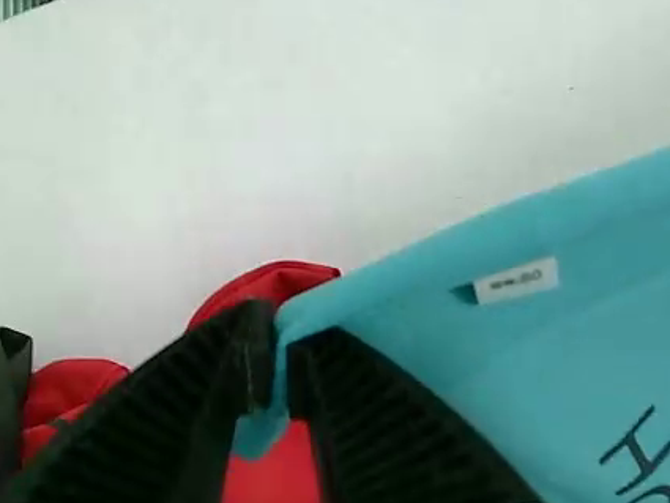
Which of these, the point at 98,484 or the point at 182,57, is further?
the point at 182,57

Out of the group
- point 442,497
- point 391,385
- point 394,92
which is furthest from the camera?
point 394,92

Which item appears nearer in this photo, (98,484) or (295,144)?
(98,484)

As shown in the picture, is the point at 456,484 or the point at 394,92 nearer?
the point at 456,484

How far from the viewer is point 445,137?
28.9 cm

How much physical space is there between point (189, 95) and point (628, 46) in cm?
19.0

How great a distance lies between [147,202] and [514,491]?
10.18 inches

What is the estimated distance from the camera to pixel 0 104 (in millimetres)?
360

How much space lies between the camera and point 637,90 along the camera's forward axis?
276 mm

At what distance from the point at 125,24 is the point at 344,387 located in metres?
0.303

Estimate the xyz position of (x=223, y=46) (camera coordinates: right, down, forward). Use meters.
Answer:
(-0.053, -0.098, 0.334)

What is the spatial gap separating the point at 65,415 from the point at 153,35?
0.187m

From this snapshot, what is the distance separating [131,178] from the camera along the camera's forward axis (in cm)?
32.3

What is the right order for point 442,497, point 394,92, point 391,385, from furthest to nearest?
point 394,92 → point 391,385 → point 442,497

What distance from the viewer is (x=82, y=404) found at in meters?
0.271

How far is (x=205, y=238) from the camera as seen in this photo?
0.304 metres

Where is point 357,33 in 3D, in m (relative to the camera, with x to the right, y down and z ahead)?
(0.010, -0.098, 0.316)

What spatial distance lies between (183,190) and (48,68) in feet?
0.373

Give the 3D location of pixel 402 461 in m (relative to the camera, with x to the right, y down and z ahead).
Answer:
(0.008, 0.026, 0.092)

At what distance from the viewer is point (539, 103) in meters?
0.284

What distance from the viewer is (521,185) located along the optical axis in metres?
0.275

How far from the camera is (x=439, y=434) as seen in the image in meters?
0.096

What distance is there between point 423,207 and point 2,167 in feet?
0.691
